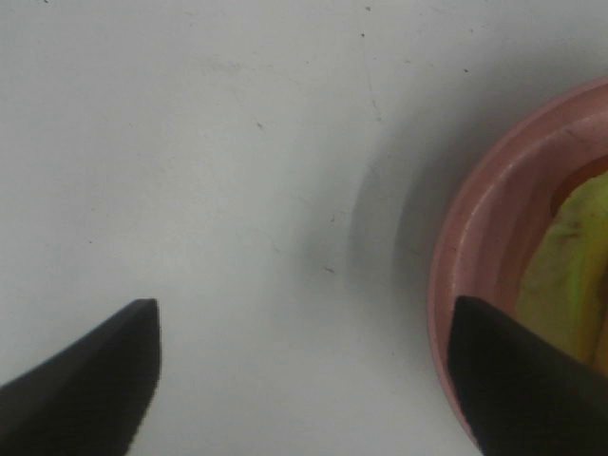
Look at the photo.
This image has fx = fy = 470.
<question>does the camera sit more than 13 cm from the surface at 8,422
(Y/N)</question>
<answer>N.</answer>
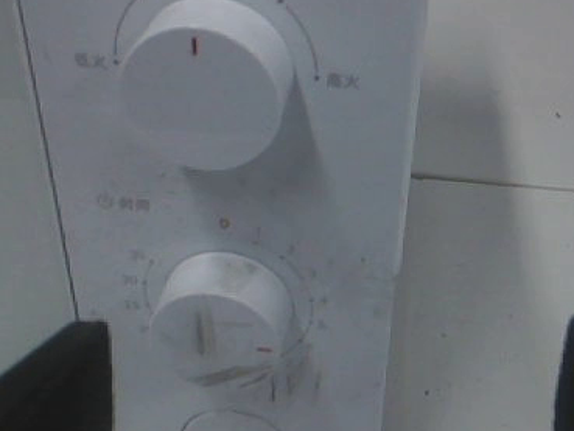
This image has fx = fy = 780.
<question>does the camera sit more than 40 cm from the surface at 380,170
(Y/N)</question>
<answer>N.</answer>
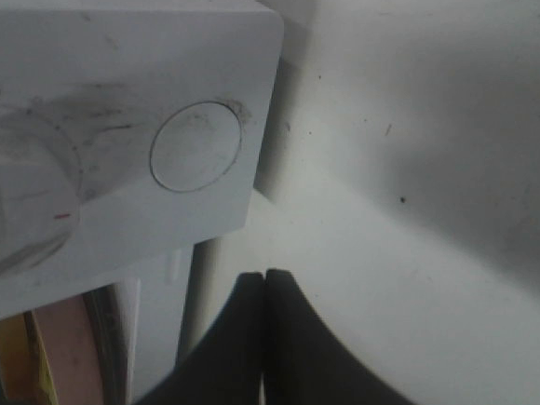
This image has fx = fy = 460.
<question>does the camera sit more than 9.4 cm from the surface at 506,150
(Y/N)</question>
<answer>Y.</answer>
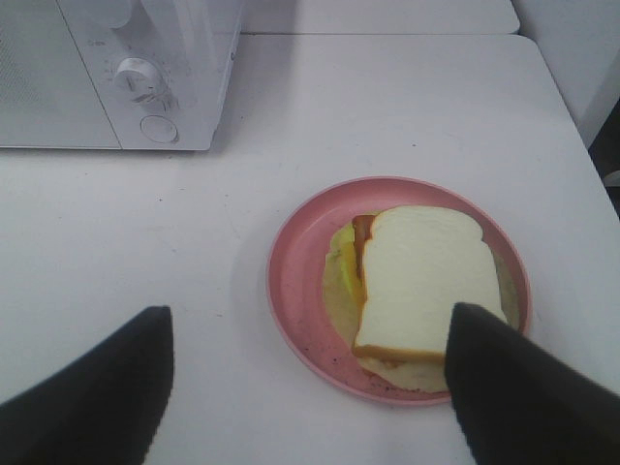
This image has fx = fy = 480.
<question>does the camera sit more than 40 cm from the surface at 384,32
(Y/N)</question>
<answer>Y.</answer>
